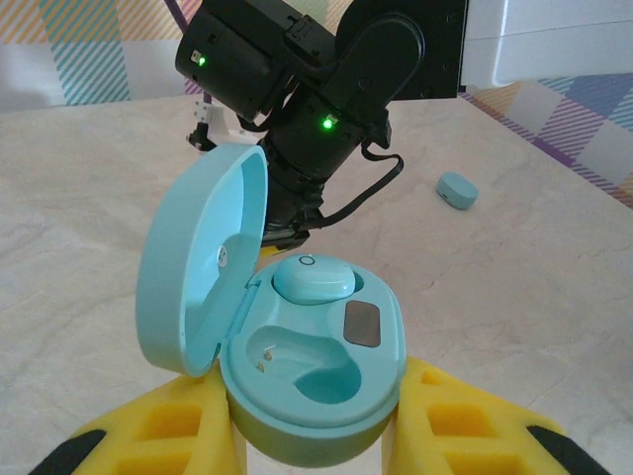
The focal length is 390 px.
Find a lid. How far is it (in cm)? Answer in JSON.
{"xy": [172, 304], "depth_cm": 6.1}
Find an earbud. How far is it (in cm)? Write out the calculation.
Position in the image: (307, 279)
Endpoints: (273, 280), (355, 280)
Size in the image = 355 − 273 = 82 px
Physical size ≈ 2.1 cm
Depth = focal length × physical size ÷ size in the image = 390 × 2.1 ÷ 82 = 10.0 cm
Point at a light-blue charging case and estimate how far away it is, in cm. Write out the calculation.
Position in the image: (295, 393)
Endpoints: (160, 206), (375, 440)
Size in the image = √((375 − 160)² + (440 − 206)²) = 318 px
Physical size ≈ 5.6 cm
Depth = focal length × physical size ÷ size in the image = 390 × 5.6 ÷ 318 = 6.9 cm
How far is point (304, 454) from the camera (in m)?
0.069
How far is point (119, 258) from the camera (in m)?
0.376
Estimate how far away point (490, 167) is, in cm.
63.7
